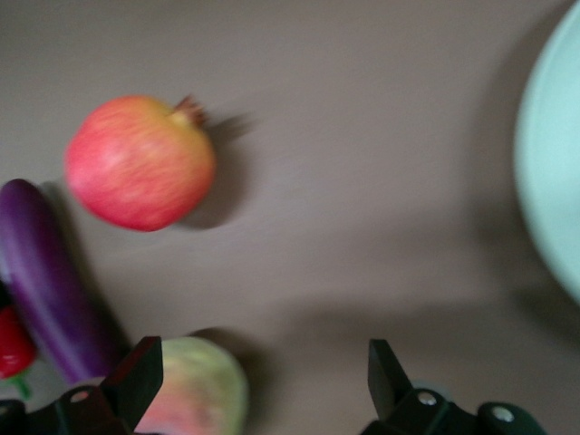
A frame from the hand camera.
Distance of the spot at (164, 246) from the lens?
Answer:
25.5 cm
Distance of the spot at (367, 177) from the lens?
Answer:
22.3 cm
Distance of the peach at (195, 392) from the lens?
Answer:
19.4 cm
